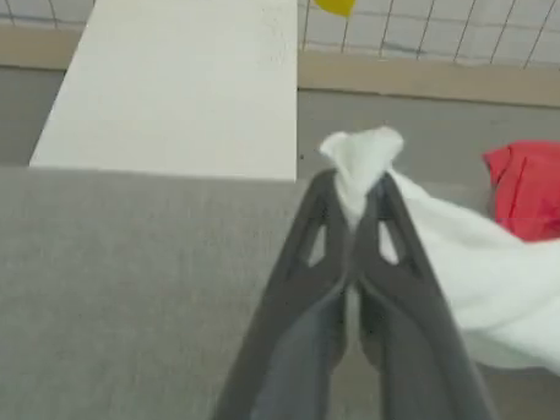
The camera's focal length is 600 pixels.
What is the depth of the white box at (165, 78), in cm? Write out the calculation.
Real size: about 22.4 cm
Opposite edges: (66, 73), (296, 86)
Apparent size = sqrt((296 - 66)^2 + (86 - 73)^2) = 230 px
Depth = focal length * real size / apparent size = 600 * 22.4 / 230 = 58.4 cm
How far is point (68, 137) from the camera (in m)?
0.523
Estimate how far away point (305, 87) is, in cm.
81.5
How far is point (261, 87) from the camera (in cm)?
59.7
